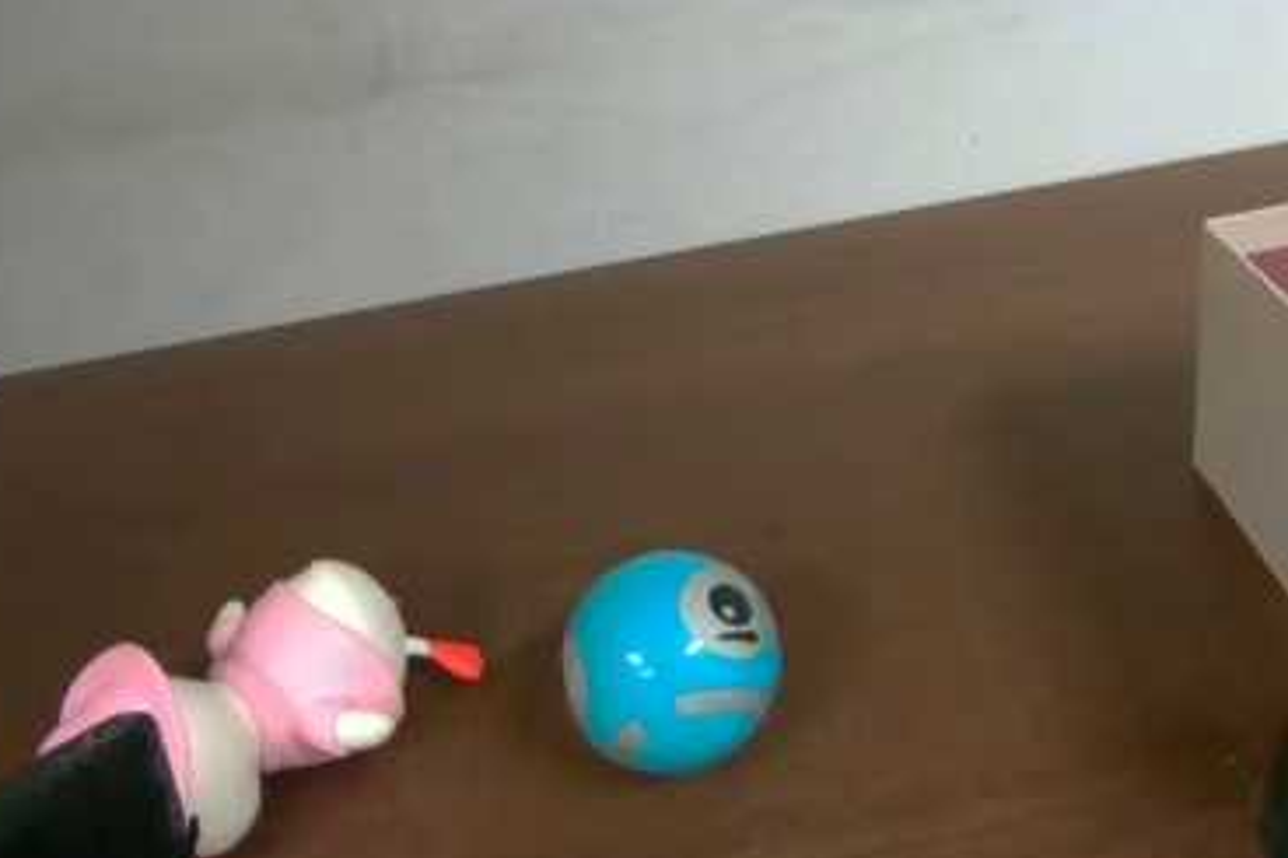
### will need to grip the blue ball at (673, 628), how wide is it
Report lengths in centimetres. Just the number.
5.6

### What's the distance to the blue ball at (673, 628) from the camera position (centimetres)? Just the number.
28.9

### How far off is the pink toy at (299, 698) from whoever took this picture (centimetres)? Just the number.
32.1

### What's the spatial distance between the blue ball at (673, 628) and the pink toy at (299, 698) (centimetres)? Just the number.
11.6

